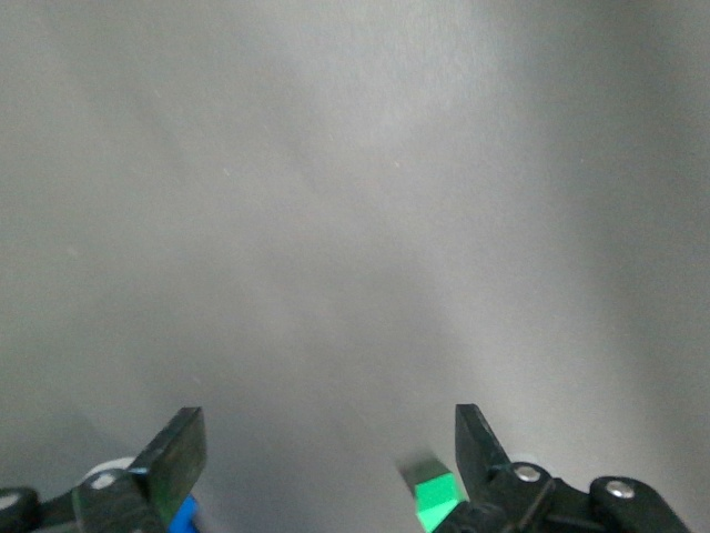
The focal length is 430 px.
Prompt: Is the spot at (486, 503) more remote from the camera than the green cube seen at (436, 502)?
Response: Nope.

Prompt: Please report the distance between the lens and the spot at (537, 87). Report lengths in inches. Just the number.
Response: 12.0

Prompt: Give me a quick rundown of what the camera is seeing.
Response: Two black gripper fingers with silver screws come in from the bottom left and bottom right, over a mostly bare, smooth grey surface. A bright green block sits by the right finger, and a bit of something blue shows by the left one. The rest of the surface looks empty apart from soft shading and a few tiny specks.

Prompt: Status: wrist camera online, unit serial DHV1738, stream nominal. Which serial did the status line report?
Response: DHV1738

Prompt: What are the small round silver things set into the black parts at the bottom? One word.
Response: Screws

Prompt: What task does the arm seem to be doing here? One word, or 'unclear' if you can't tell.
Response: Unclear

